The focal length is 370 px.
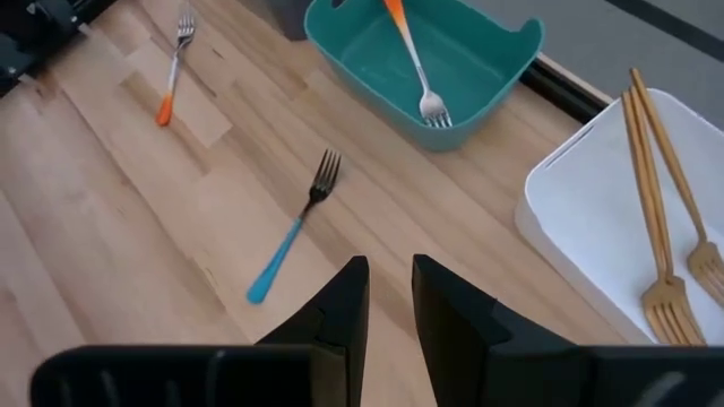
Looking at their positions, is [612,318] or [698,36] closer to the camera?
[612,318]

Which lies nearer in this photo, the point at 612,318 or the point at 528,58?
the point at 612,318

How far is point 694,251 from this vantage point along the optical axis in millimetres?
302

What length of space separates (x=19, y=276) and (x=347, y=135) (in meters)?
0.417

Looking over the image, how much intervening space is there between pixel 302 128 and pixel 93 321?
0.310m

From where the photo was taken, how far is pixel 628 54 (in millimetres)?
1259

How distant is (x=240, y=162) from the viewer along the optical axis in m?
0.419

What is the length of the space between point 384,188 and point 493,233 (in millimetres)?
116

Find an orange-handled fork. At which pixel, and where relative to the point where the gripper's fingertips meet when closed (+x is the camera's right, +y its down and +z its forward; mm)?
(413,57), offset (47, -176, 281)

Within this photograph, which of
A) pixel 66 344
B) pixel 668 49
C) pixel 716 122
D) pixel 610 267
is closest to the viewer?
pixel 610 267

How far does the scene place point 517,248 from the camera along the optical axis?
34.2 centimetres

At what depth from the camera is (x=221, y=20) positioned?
1.598 feet

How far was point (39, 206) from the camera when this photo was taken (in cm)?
45.0

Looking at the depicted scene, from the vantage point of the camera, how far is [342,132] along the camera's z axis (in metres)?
0.407

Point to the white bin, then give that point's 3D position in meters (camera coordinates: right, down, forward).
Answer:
(566, 215), at (0.191, 0.010, 0.337)

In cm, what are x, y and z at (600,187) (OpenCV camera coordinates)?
(22.4, -1.6, 33.8)

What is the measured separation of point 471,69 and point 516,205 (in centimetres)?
15.7

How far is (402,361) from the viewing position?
1.082 ft

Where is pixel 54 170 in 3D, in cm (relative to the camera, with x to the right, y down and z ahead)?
(-38.7, -4.4, 46.2)
